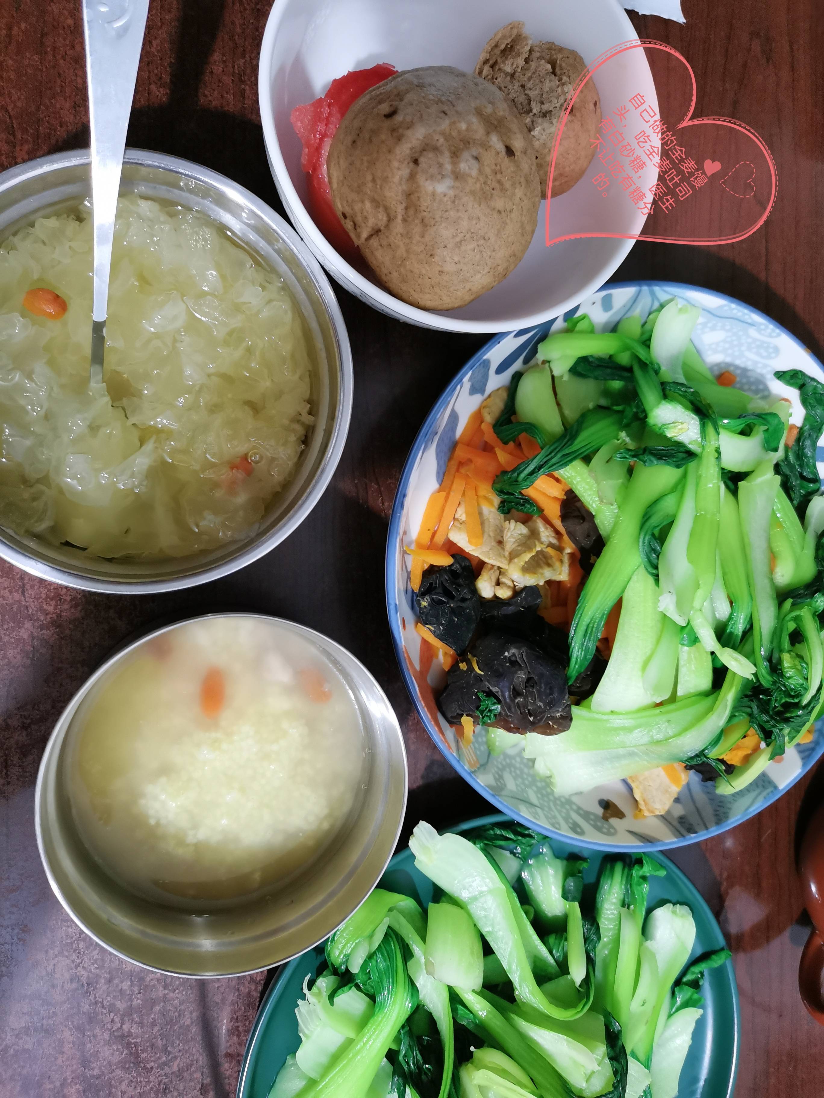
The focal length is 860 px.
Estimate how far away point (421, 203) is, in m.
0.30
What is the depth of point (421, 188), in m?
0.30
